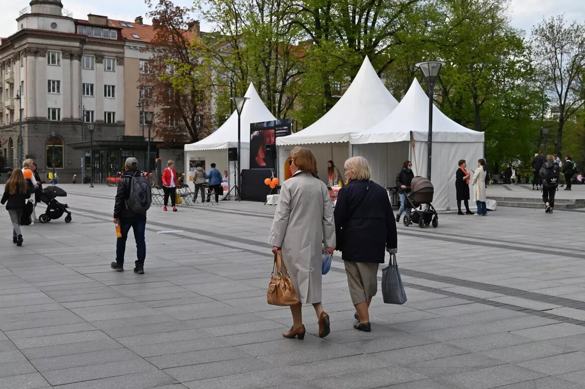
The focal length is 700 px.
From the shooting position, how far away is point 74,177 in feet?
210

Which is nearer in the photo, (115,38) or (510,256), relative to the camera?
(510,256)

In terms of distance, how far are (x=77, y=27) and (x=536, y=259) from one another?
229 feet

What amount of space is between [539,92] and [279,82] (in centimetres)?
2029

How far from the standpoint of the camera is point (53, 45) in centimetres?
7093

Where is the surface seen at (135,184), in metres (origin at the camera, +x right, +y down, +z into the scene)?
(-2.26, -0.15, 10.07)

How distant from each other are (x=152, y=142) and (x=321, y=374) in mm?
53741

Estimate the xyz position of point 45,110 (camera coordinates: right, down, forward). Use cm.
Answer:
(-2507, -850, 7083)

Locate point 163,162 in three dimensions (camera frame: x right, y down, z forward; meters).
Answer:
(-11.09, -2.76, 59.98)

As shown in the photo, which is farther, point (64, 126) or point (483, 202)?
point (64, 126)

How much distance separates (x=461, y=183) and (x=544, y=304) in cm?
1358

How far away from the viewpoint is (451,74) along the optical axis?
3522cm

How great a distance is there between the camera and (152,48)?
54.8 meters

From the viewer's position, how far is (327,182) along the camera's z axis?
31.4 meters

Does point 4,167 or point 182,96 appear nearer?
point 182,96

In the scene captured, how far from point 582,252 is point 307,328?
25.1 ft

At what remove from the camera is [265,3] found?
42.1m

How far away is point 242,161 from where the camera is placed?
31328mm

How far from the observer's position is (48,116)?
233 ft

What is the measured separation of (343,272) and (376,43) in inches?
1083

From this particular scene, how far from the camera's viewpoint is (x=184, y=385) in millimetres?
4920

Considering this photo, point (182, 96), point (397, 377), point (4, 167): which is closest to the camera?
point (397, 377)

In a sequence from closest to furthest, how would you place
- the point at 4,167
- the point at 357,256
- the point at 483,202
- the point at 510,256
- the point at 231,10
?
the point at 357,256, the point at 510,256, the point at 483,202, the point at 231,10, the point at 4,167
